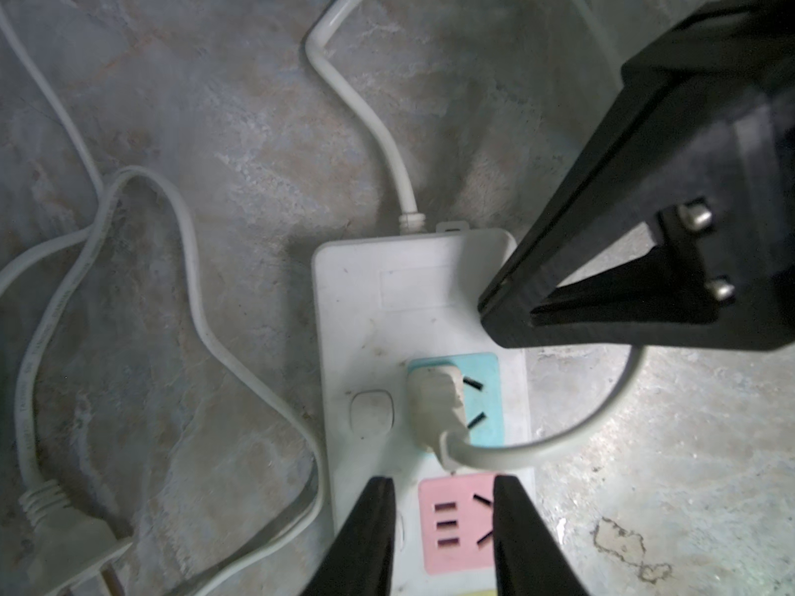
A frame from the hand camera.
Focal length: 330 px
Tell me the along-axis distance from the gripper's tips to the white plug located at (434, 408). [meters] Answer in JSON.
Answer:
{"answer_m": 0.020}
In the image from the wrist camera, what shift lines the gripper up on the white plug located at (434, 408) in meters? Answer in JSON. Positive means right and up.
Answer:
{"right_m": -0.003, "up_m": 0.010}
